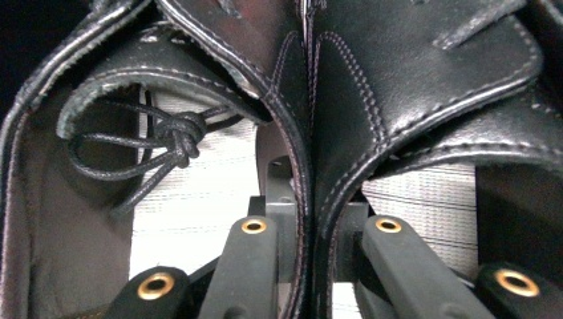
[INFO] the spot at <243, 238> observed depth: 6.8 cm
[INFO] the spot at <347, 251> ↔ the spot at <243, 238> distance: 3.0 cm
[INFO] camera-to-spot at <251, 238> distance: 6.8 cm
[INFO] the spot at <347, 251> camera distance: 8.0 cm
